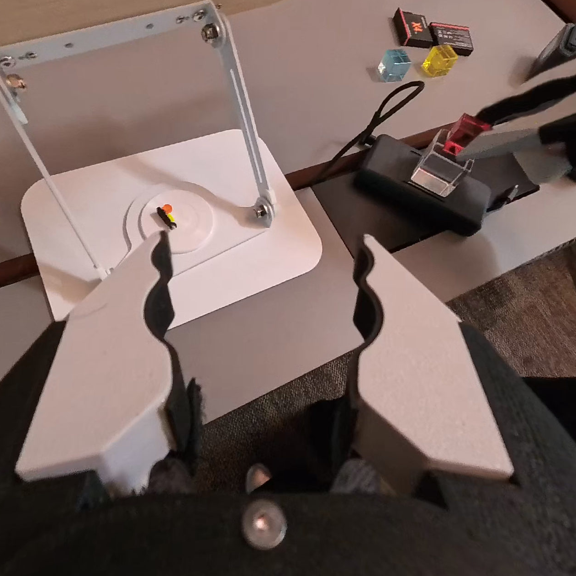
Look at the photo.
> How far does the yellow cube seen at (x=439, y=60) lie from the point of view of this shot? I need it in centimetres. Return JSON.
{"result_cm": 44}
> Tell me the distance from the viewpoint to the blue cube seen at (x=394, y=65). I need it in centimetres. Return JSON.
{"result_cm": 42}
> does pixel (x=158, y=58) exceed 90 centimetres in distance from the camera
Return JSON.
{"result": false}
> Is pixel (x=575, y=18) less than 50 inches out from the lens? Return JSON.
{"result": true}
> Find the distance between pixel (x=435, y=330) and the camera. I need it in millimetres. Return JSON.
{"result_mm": 91}
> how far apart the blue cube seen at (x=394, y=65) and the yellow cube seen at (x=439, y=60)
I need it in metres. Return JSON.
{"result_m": 0.07}
